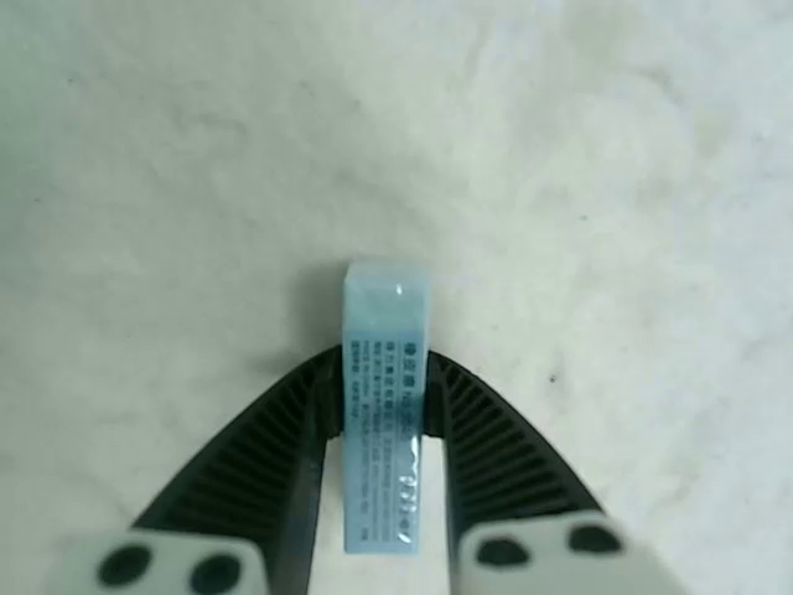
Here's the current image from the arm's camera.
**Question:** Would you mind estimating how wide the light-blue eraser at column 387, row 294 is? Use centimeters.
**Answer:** ~1.8 centimeters

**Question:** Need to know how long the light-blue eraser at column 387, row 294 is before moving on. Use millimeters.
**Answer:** ~68 millimeters

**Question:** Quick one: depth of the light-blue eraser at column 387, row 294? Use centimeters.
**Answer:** ~12.0 centimeters

